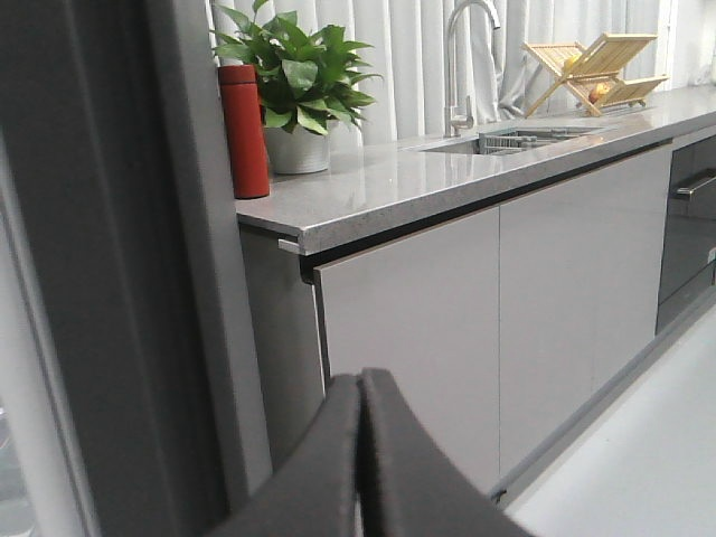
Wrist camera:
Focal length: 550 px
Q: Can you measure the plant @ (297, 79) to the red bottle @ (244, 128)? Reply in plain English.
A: It's about 6.6 inches.
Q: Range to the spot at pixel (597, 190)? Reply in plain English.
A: Somewhere near 55.3 inches.
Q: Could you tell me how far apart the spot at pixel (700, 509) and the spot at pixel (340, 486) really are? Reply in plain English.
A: Best guess: 66.6 inches.
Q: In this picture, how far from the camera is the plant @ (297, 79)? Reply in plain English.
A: That's 39.1 inches.
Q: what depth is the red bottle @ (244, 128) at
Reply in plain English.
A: Its depth is about 35.1 inches.
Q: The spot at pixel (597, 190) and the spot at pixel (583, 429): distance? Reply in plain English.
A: Somewhere around 29.9 inches.
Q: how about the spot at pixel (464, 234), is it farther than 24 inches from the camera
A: yes
